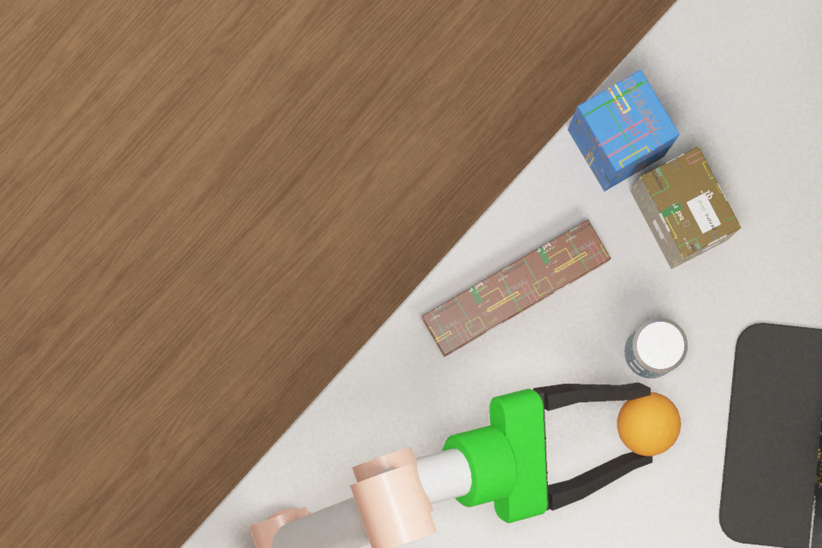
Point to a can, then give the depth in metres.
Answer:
[656, 348], 3.338 metres

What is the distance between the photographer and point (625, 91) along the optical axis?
328.8 cm

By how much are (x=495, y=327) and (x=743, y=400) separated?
0.257 metres

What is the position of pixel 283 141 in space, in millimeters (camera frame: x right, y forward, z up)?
(-154, 4217, 160)

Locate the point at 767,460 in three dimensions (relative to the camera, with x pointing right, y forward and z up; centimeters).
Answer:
(35.3, 345.5, -18.5)

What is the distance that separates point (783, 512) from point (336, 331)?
0.894 metres

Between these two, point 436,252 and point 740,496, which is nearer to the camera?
point 740,496

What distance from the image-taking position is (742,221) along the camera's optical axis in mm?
3482

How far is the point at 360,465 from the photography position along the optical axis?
3132mm

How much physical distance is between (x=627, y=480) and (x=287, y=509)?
0.339 metres

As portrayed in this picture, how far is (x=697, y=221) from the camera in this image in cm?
332.7

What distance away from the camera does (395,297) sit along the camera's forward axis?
13.790ft

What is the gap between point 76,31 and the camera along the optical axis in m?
4.226

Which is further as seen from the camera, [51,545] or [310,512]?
[51,545]

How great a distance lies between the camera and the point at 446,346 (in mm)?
3431

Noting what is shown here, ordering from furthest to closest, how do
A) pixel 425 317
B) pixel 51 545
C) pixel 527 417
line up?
pixel 51 545
pixel 425 317
pixel 527 417

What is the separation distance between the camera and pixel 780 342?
11.361ft

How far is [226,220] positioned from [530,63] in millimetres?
414
